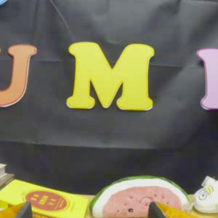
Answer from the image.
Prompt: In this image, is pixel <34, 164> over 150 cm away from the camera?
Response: no

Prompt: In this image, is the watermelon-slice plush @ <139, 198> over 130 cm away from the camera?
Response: no

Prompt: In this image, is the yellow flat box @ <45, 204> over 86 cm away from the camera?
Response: no

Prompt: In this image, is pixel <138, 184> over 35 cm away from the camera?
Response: yes

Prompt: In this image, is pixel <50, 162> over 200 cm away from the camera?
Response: no

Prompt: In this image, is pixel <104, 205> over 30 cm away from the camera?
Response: yes

